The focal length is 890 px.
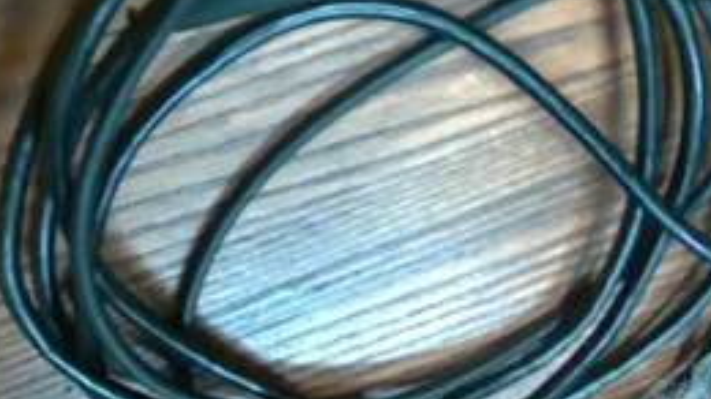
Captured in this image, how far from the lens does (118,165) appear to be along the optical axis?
173 millimetres

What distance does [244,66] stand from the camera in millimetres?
176

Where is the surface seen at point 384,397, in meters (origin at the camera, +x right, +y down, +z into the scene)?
(0.007, 0.047, 0.214)

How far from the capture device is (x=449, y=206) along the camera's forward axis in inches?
7.87

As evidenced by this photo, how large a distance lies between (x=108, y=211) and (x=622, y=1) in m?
0.12

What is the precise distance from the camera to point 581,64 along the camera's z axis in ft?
0.64

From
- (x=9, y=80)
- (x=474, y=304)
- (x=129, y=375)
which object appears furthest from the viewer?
(x=474, y=304)

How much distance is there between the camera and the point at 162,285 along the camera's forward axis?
189 mm

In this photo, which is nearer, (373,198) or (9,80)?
(9,80)

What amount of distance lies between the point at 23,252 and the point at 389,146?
0.08 m

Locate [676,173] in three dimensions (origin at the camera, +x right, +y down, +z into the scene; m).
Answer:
(0.073, -0.006, 0.207)

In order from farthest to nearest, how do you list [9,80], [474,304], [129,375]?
[474,304]
[129,375]
[9,80]

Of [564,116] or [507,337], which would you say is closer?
[564,116]

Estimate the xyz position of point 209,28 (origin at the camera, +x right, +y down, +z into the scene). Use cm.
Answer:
(-2.9, -3.3, 17.1)

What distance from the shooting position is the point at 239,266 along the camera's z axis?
192mm

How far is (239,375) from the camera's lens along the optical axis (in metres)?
0.20

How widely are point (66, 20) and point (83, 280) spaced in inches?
1.95

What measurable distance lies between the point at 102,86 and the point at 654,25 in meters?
0.12

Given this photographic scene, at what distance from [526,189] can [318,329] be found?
5.7 cm

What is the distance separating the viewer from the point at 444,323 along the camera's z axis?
21.1 cm

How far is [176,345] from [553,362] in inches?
3.69

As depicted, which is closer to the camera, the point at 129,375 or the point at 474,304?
the point at 129,375

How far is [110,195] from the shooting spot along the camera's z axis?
17.5 cm
